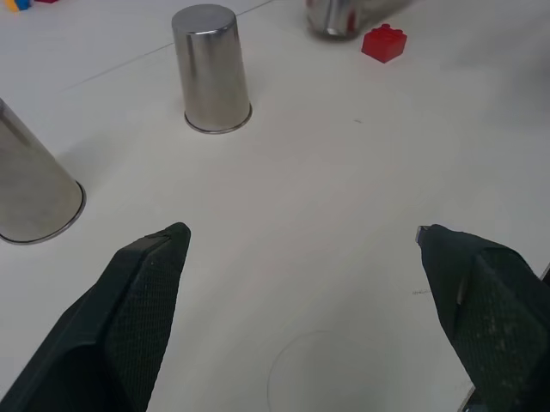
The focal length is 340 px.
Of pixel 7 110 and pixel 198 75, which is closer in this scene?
pixel 7 110

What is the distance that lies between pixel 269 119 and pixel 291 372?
0.658ft

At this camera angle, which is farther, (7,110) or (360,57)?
(360,57)

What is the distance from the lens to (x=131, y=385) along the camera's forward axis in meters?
0.06

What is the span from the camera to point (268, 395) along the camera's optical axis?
0.17 meters

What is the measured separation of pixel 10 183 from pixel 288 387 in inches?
7.53

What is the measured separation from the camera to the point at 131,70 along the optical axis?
1.109 feet

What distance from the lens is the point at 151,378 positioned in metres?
0.07

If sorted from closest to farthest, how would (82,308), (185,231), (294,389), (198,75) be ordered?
(82,308) → (185,231) → (294,389) → (198,75)

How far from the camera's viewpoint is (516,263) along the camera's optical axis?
2.71 inches

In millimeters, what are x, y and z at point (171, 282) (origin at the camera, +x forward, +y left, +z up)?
(86, 26, -19)

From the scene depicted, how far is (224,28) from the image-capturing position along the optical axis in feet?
0.76

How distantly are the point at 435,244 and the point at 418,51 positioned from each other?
13.06 inches

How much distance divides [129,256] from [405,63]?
34.8 cm

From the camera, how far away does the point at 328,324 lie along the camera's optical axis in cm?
18.5

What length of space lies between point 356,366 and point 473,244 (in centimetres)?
11.6

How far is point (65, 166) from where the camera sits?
0.26 metres

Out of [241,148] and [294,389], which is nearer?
[294,389]

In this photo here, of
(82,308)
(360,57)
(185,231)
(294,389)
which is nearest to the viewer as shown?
(82,308)

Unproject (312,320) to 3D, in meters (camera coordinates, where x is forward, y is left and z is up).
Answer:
(0.186, -0.021, -0.063)

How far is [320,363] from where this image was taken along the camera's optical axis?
17.4cm

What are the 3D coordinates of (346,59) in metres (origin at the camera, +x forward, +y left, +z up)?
(0.346, -0.073, 0.152)
